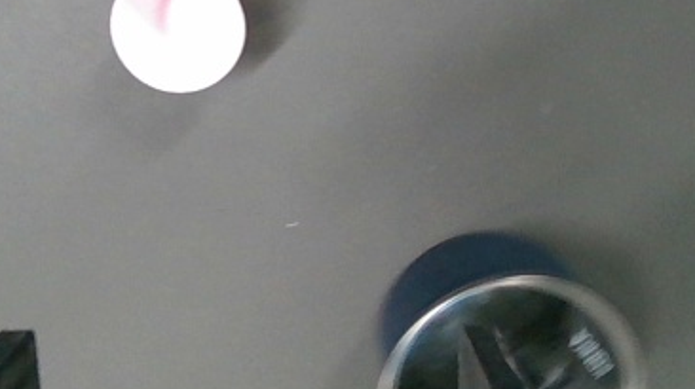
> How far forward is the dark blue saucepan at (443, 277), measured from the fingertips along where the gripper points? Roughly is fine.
32 cm
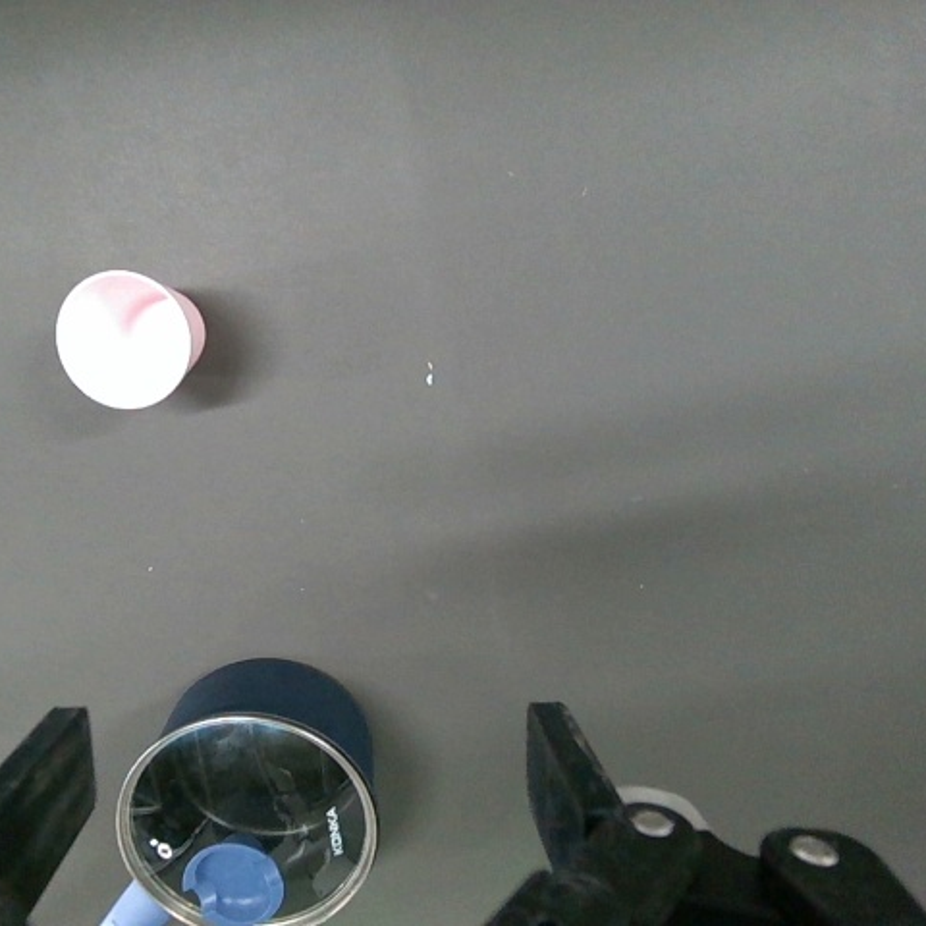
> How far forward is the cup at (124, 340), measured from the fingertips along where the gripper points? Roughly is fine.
33 cm
